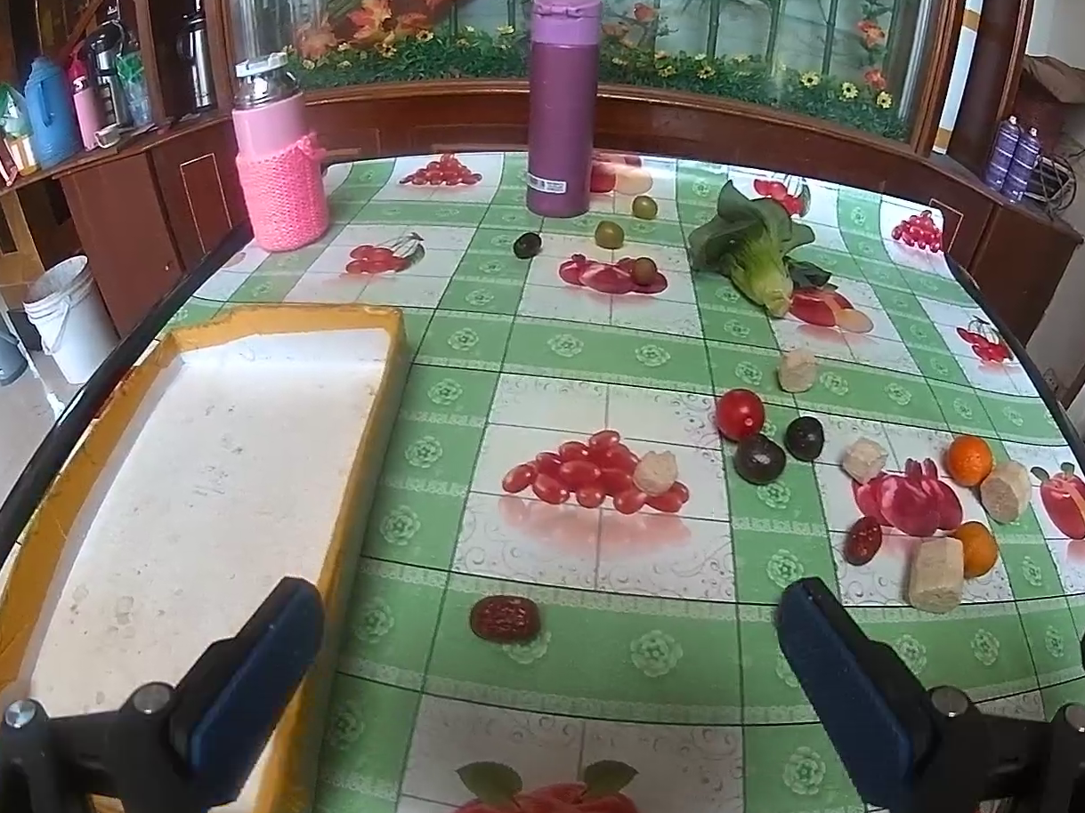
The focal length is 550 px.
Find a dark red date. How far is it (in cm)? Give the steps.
Position in the image: (504, 619)
Opposite edges: (467, 619), (541, 619)
Size in the image = 541 - 467 = 74 px
Real size ~ 3.1 cm
Depth = focal length * real size / size in the image = 550 * 3.1 / 74 = 23.0 cm
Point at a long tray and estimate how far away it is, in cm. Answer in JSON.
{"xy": [201, 486], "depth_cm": 26.6}
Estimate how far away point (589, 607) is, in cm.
23.5
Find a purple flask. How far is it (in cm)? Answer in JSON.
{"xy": [562, 104], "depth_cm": 42.7}
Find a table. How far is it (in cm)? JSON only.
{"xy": [646, 353], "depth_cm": 36.1}
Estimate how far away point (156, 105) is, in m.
1.025
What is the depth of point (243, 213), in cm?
127.5
